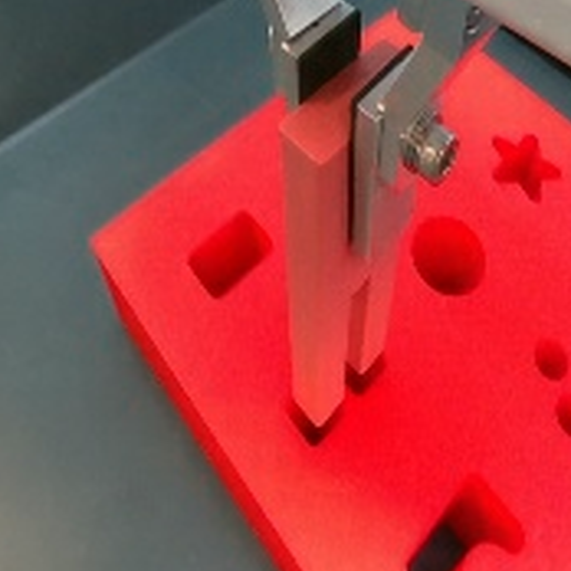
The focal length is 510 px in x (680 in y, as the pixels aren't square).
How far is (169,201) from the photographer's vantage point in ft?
0.824

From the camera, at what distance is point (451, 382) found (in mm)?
205

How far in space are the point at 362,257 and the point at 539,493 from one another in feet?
0.340

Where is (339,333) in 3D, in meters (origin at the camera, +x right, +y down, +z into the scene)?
(0.018, 0.012, 0.171)

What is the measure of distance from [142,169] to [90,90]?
72 millimetres

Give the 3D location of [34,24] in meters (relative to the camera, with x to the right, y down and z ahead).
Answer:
(-0.154, -0.120, 0.329)

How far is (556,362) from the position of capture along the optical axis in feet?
0.701

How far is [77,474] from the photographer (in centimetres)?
24.4

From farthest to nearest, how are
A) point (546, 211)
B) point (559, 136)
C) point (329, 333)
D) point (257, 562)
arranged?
1. point (559, 136)
2. point (546, 211)
3. point (257, 562)
4. point (329, 333)

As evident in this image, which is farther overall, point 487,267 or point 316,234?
point 487,267

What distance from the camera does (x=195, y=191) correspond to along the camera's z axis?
0.254 meters

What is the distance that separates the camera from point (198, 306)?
224mm

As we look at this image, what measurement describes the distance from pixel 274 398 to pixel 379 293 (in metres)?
0.055

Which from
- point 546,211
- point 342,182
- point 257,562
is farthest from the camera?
point 546,211

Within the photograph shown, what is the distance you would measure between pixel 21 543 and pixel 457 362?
0.199 m

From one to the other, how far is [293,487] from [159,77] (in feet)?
0.860

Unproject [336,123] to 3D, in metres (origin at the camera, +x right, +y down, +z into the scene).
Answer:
(0.013, -0.030, 0.126)

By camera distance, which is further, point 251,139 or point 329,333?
point 251,139

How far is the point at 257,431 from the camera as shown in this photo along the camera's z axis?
19.8cm

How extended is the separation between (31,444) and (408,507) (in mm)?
180

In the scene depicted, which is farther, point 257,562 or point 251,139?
point 251,139

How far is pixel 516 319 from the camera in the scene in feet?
0.715

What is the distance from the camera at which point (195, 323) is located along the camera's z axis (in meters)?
0.221
